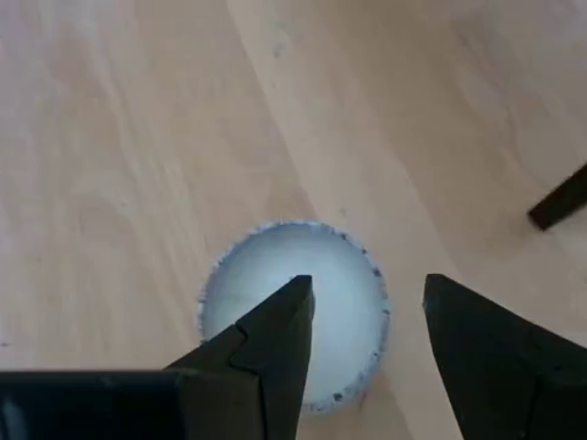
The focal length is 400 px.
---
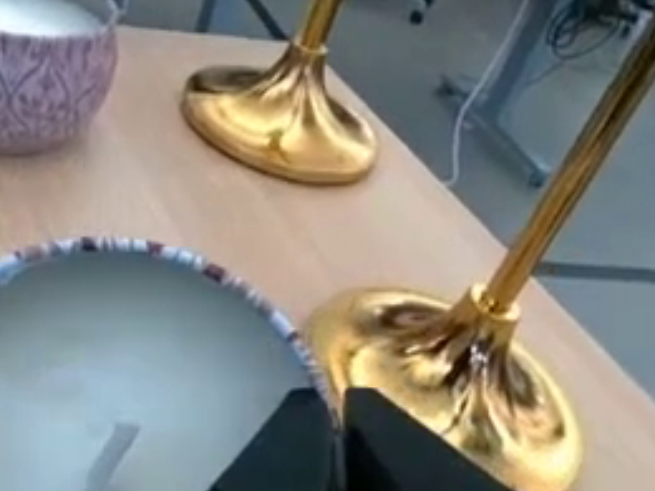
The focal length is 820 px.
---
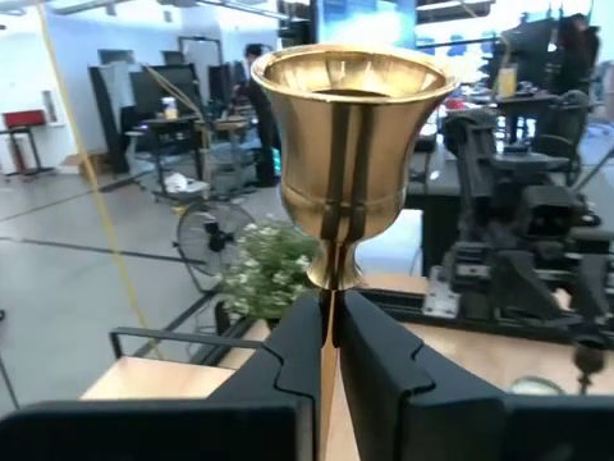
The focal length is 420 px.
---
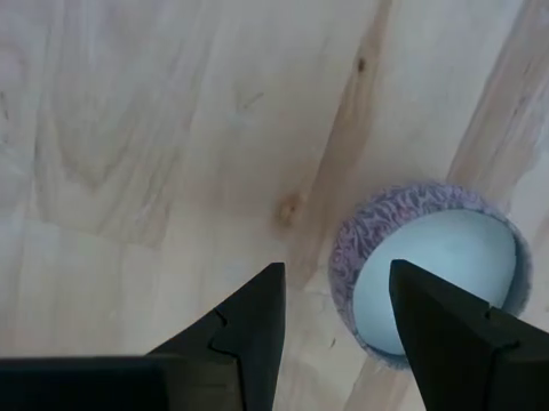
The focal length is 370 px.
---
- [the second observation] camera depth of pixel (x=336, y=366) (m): 0.17
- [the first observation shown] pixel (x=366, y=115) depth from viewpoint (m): 0.19
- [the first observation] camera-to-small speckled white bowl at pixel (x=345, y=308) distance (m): 0.13
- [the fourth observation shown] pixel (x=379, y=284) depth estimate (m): 0.13
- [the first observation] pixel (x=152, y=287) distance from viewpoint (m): 0.17
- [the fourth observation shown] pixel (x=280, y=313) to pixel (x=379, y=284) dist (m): 0.06
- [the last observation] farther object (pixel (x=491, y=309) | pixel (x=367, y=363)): pixel (x=367, y=363)
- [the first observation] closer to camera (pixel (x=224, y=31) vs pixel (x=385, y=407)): pixel (x=385, y=407)
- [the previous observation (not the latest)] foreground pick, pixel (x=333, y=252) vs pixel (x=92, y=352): pixel (x=333, y=252)
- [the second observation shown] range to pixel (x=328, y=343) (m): 0.18
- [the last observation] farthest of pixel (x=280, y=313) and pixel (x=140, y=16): pixel (x=140, y=16)
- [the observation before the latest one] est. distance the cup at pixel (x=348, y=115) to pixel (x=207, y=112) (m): 5.67
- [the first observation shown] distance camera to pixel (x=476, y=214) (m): 0.17
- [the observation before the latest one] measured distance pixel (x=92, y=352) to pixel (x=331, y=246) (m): 2.51
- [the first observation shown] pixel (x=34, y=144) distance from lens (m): 0.19
